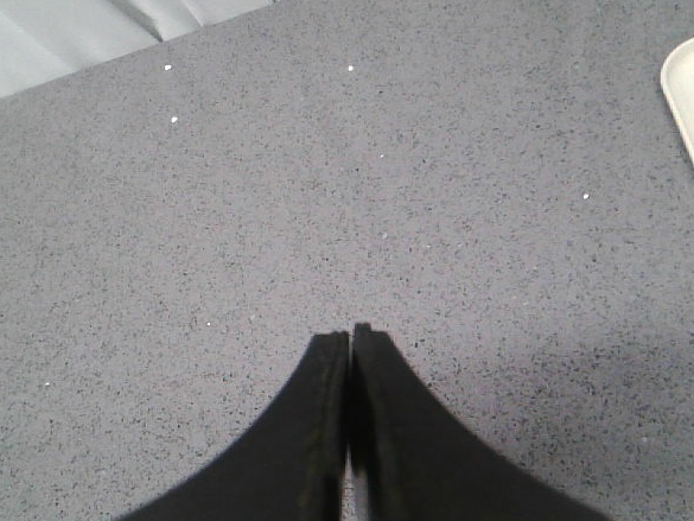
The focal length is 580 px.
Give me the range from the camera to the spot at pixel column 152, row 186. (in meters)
0.552 m

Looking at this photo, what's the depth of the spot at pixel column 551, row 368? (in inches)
14.2 in

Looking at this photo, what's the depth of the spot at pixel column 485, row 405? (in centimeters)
36.7 cm

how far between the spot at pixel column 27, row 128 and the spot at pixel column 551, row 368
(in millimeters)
609 mm

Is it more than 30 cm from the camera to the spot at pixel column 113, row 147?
yes

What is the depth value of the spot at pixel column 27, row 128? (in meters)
0.659 m

